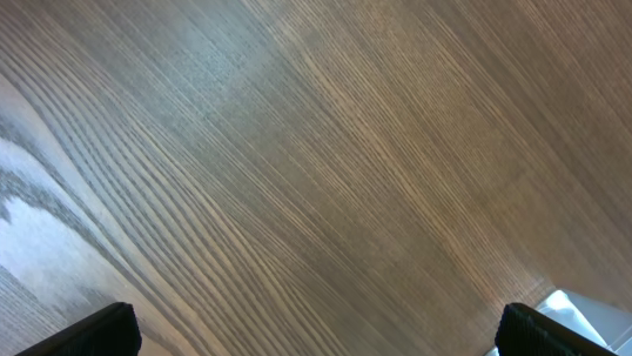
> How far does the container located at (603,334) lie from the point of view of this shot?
~348 millimetres.
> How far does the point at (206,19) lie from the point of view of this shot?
~293 millimetres.
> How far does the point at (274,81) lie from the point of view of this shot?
~303 millimetres.
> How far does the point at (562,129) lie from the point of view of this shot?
~338 millimetres.
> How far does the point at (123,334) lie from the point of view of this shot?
~90 millimetres.
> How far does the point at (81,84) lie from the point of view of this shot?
~284 millimetres.
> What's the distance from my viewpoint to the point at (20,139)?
~281 millimetres.
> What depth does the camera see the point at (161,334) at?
~303 millimetres.
